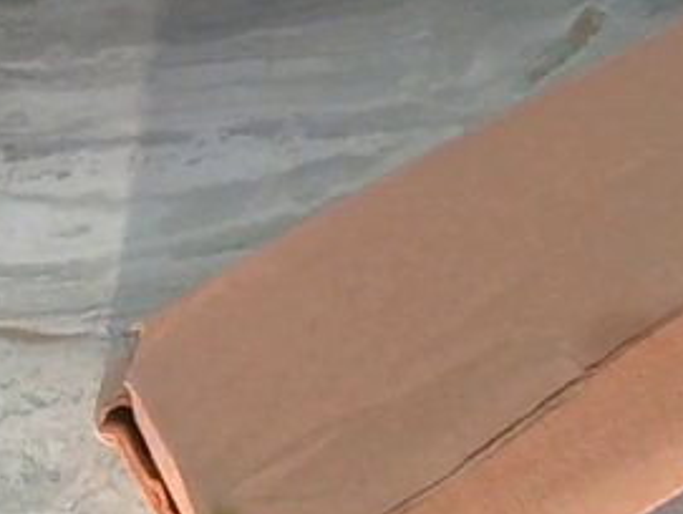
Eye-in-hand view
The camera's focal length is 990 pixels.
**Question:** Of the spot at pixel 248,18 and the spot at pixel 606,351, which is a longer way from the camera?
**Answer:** the spot at pixel 248,18

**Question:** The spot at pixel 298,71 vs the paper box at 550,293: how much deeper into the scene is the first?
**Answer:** 0.123 metres

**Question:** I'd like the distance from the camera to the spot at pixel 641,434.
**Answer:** 0.091 metres

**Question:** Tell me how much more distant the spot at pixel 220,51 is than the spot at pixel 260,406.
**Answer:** 0.123 metres

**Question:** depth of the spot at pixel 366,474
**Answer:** 0.084 metres

